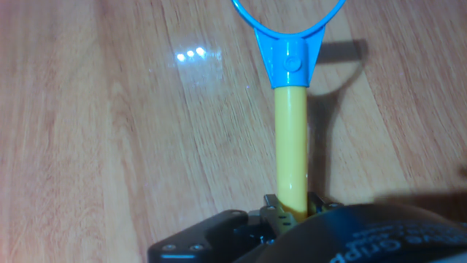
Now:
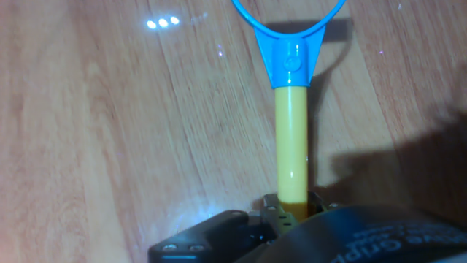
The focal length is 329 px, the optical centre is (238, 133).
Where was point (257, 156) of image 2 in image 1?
[263, 164]
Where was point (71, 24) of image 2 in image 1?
[100, 50]
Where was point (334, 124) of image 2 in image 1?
[336, 133]
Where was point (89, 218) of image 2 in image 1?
[106, 222]
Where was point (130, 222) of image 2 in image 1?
[143, 226]
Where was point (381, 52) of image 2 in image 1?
[381, 65]
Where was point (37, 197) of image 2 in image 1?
[62, 203]
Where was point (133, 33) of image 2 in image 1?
[152, 56]
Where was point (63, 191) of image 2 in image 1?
[85, 197]
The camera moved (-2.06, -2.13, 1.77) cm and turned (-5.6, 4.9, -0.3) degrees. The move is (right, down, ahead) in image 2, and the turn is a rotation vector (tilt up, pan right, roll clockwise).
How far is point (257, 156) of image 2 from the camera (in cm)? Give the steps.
Match in image 1: (263, 164)
Lens distortion: small
With the camera's turn undone = (263, 164) rotated by (5.6, -4.9, 0.3) degrees = (235, 132)
Disparity in y = 132 - 156 = -24 px
Pixels from centre = 132 - 133 = -1 px
Depth = (focal length × move down - pixels from centre × move ahead) / disparity = (329 × (-2.13) - (-1) × 1.77) / (-24) = (-700.77 - (-1.77)) / (-24) = -699 / (-24) = 29.1 cm
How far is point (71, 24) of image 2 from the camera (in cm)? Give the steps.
Match in image 1: (100, 50)
Lens distortion: small
With the camera's turn undone = (100, 50) rotated by (5.6, -4.9, 0.3) degrees = (61, 10)
Disparity in y = 10 - 24 = -14 px
Pixels from centre = 10 - 133 = -123 px
Depth = (focal length × move down - pixels from centre × move ahead) / disparity = (329 × (-2.13) - (-123) × 1.77) / (-14) = (-700.77 - (-217.71)) / (-14) = -483.06 / (-14) = 34.5 cm
